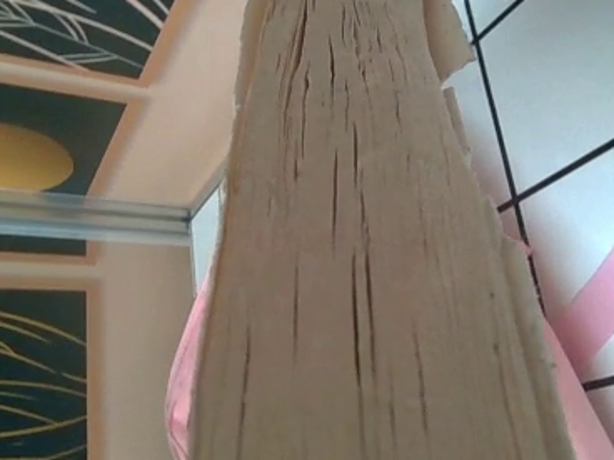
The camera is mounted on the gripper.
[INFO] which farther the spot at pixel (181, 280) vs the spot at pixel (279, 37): the spot at pixel (181, 280)
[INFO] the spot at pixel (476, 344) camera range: 6.9 centimetres
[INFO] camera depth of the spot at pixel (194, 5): 52.5 centimetres
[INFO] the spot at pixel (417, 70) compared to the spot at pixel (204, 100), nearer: the spot at pixel (417, 70)
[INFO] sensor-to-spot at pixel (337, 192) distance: 8.3 centimetres
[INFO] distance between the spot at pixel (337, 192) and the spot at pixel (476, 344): 2.6 centimetres
